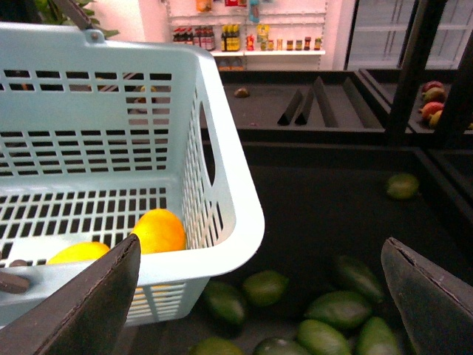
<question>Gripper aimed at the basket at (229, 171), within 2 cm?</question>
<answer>Nope.</answer>
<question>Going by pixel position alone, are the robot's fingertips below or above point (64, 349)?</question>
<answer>Above.</answer>
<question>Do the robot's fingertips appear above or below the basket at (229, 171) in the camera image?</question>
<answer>Below.</answer>
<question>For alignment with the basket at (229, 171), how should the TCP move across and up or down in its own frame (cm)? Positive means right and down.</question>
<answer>[-1.3, 2.9]</answer>
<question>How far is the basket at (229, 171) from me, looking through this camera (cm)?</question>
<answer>20.9</answer>
